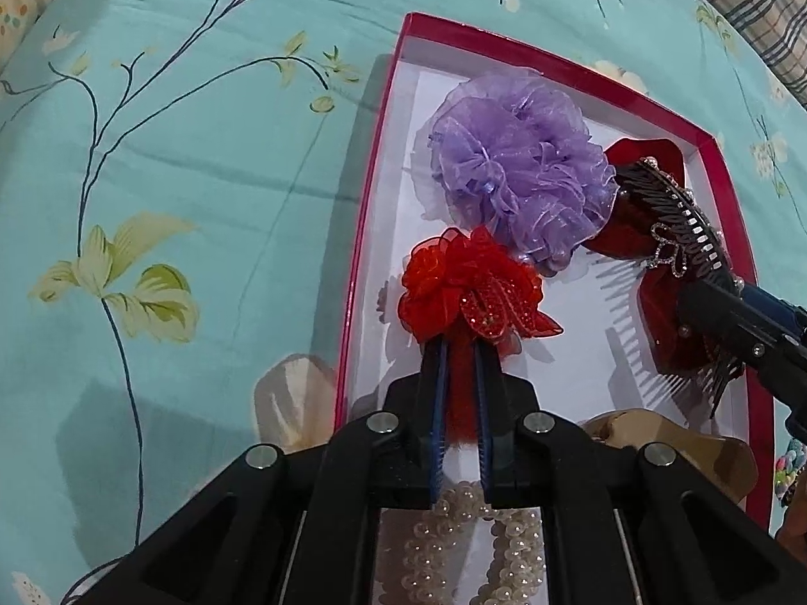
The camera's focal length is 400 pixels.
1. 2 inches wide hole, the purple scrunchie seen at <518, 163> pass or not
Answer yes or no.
No
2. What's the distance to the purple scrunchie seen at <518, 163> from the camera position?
About 5.7 inches
